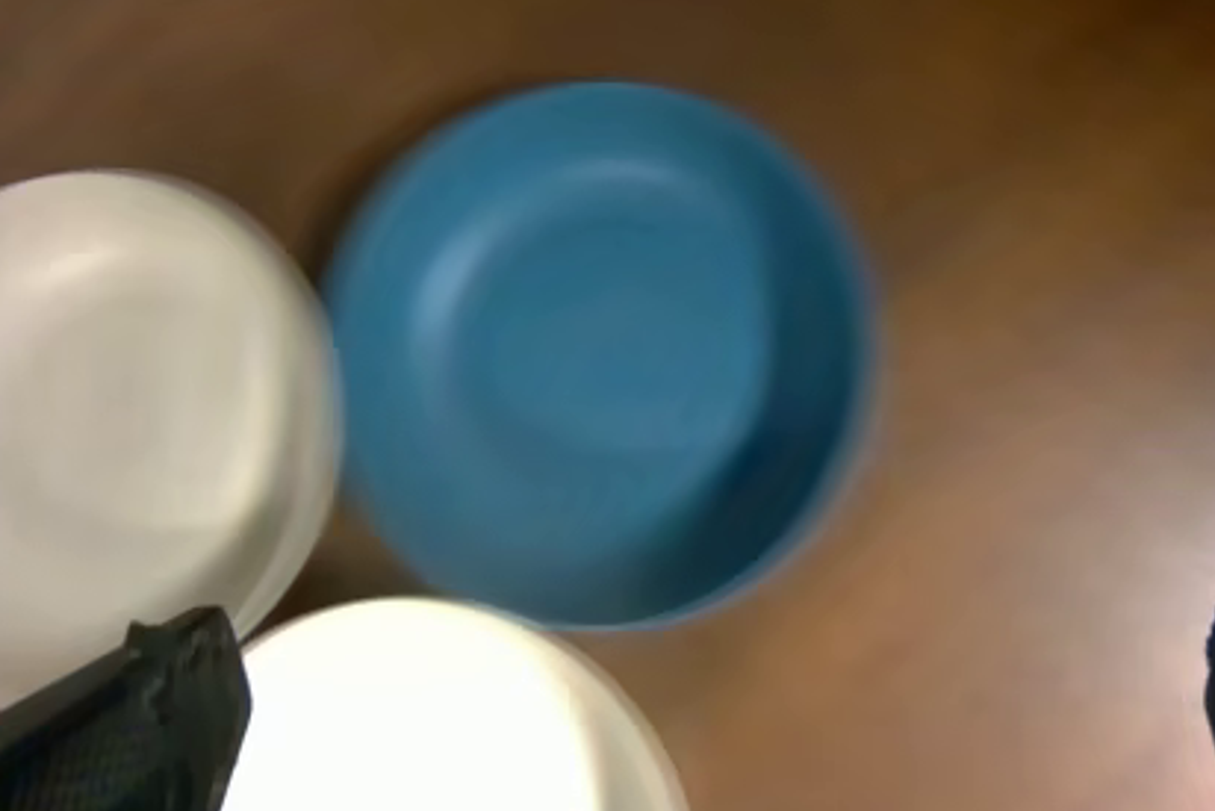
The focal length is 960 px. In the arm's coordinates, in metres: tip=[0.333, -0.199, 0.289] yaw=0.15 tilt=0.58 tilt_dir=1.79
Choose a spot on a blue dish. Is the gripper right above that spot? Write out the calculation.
Blue dish: at (597, 287)
Where the gripper would land: (739, 508)
Gap right in the picture ≈ -0.058 m
Gap up in the picture ≈ 0.090 m
Picture right, in the arm's axes = (cos(yaw), sin(yaw)) = (cos(0.15), sin(0.15)) = (0.989, 0.149)
Picture up, in the arm's axes = (-sin(yaw), cos(yaw)) = (-0.149, 0.989)
Move = gap right * picture right + gap up * picture up = -0.058 * (0.989, 0.149) + 0.090 * (-0.149, 0.989) = (-0.071, 0.080) m
Target = tip + move = (0.333, -0.199) + (-0.071, 0.080) = (0.262, -0.119) m
Length of the move = sqrt((-0.071)^2 + 0.080^2) = 0.107 m
Lined up (within 0.02 m)? 0.107 >= 0.02, so no
